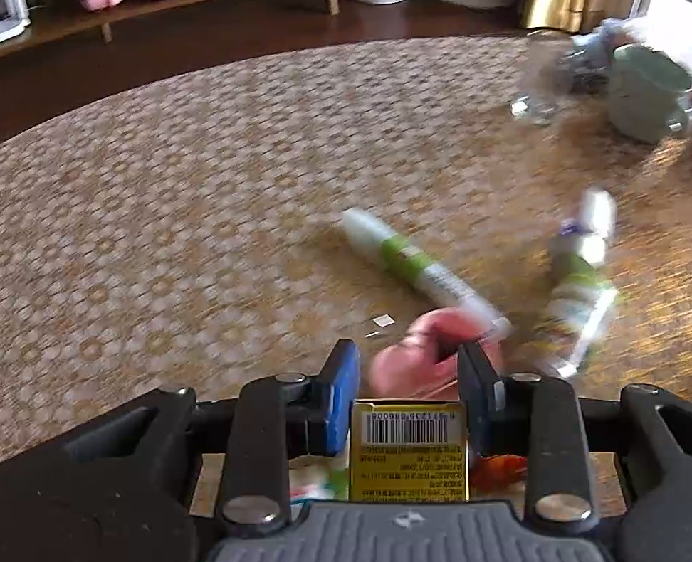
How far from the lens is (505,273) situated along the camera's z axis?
1.191 ft

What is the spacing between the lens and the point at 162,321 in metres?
0.339

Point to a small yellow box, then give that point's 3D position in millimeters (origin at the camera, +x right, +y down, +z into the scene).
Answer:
(409,445), at (15, 41, 126)

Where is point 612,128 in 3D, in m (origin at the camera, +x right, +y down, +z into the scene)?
(0.267, -0.151, 0.473)

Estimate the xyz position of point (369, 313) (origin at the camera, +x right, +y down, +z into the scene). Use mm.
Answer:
(15, 21, 345)

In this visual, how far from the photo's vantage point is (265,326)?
1.113 ft

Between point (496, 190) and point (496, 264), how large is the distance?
80mm

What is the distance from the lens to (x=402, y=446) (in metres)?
0.127

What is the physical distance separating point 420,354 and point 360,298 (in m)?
0.081

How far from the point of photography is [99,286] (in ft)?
1.170

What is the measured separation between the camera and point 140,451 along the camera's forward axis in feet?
0.253

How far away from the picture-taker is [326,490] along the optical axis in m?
0.257

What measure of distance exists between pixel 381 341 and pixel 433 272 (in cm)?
5.7

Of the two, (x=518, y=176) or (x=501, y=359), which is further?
(x=518, y=176)

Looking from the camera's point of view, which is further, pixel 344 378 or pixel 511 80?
pixel 511 80

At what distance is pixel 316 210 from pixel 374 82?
0.628ft

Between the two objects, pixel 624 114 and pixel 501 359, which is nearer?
pixel 501 359

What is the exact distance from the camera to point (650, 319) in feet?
1.097
